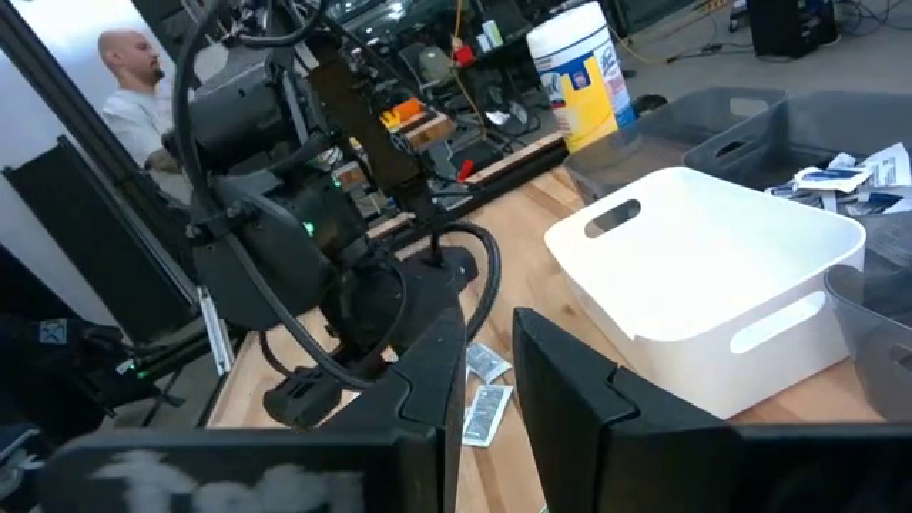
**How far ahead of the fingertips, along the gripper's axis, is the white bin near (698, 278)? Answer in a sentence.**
To be level with the white bin, the gripper must still advance 0.264 metres.

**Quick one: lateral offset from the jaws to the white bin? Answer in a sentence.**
Laterally, the white bin lies away from the gripper tips by 0.195 metres to the right.

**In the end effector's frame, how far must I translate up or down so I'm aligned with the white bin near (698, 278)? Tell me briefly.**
Shift 0.099 metres down.

